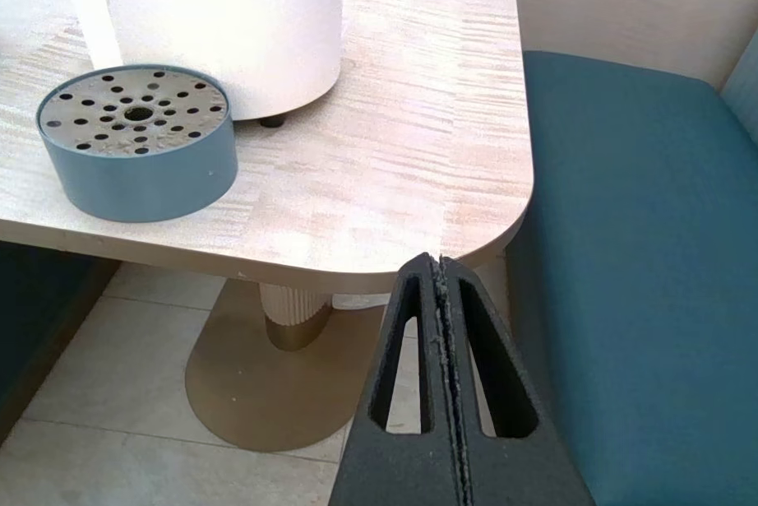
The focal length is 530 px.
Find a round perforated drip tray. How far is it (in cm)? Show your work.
Pixel: (133, 111)
Opposite edges: (41, 111), (227, 111)
Apparent size = 227 - 41 = 186 px
Physical size ≈ 11.5 cm
Depth = focal length × physical size / apparent size = 530 × 11.5 / 186 = 32.8 cm
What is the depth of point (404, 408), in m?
1.067
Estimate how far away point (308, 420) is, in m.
1.010
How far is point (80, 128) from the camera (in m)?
0.321
